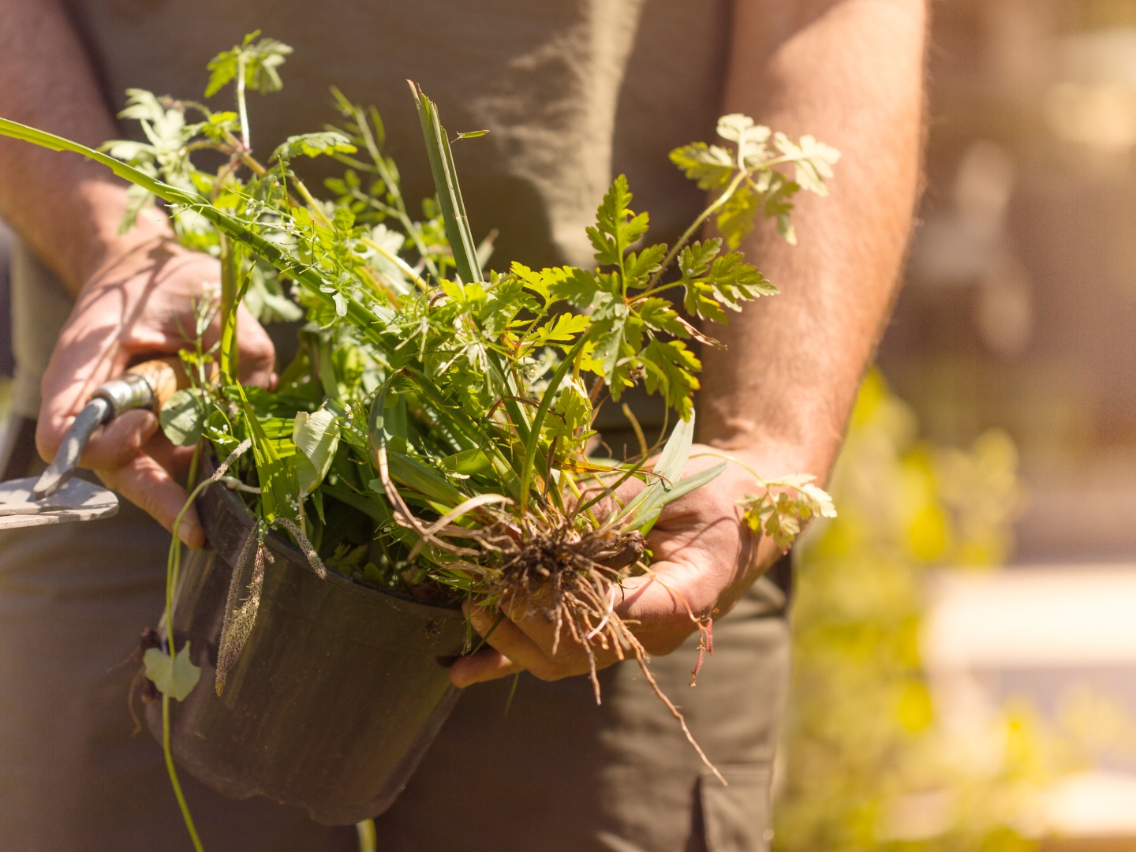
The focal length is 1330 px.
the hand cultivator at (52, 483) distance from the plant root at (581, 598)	0.260 m
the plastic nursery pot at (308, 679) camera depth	0.677 m
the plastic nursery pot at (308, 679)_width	0.161 m
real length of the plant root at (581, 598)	0.156 m
